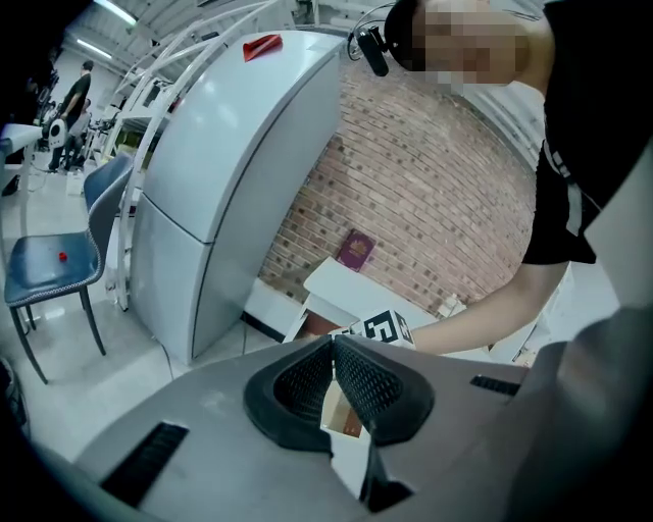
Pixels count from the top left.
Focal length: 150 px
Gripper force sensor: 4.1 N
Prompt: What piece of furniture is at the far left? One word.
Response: Chair

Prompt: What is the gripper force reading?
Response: 4.1 N

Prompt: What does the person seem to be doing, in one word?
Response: Reaching

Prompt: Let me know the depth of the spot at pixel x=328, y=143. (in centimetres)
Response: ~83.1cm

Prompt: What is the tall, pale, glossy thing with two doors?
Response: A refrigerator

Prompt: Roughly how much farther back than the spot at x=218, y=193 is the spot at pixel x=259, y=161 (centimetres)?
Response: ~6.4cm

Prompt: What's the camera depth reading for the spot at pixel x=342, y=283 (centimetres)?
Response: ~55.0cm

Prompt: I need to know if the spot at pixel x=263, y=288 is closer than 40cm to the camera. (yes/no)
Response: no

